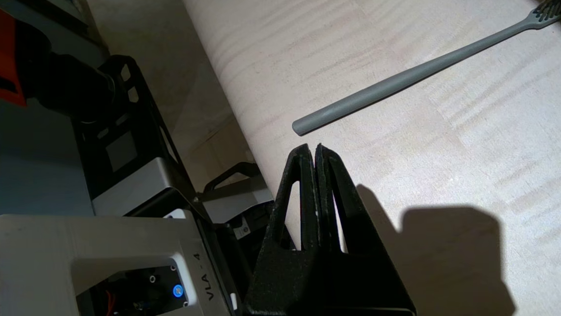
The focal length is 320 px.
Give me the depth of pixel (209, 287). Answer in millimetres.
Roughly 392 mm.
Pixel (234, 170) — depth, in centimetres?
Roughly 90.5 cm.
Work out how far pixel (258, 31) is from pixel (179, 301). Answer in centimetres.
Roughly 36.0 cm.
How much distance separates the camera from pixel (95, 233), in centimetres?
Roughly 28.6 cm.
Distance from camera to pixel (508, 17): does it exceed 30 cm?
No.
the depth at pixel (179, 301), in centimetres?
Roughly 42.9 cm.
